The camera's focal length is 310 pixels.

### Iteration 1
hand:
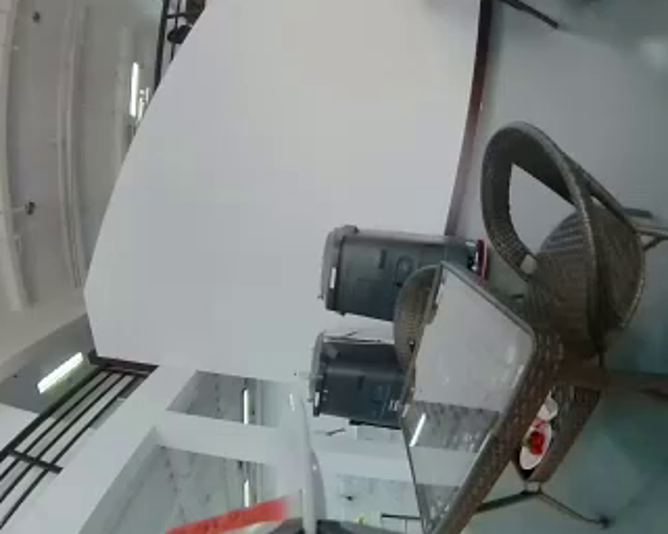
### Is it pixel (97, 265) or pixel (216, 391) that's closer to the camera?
Pixel (97, 265).

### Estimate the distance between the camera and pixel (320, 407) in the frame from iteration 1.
6.8 ft.

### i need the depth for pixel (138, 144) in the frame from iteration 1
8.1 ft.


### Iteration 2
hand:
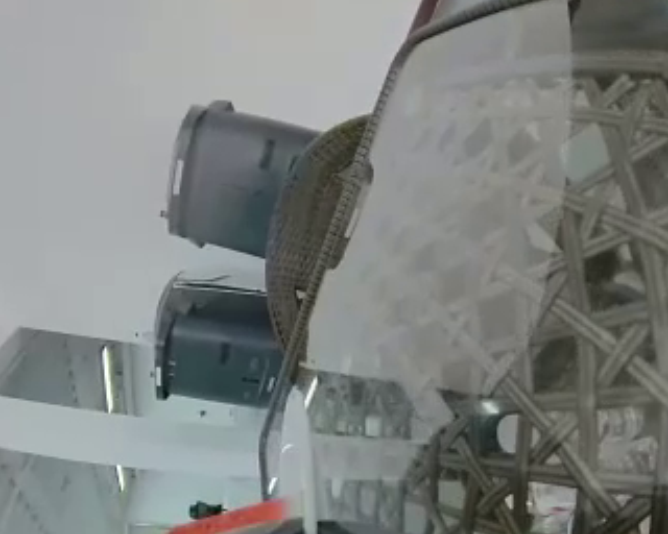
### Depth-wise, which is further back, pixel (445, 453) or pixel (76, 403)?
Pixel (76, 403).

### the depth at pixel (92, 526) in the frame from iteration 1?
3.9 ft.

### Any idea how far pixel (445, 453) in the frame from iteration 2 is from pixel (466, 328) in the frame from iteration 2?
0.2 ft.

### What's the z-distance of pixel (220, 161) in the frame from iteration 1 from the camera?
8.2 ft.

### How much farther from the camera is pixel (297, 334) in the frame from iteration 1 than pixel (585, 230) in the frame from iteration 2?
8.6 ft.

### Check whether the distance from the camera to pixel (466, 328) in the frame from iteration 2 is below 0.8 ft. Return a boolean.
True

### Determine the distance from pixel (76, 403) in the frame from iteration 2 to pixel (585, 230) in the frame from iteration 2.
15.0 ft.

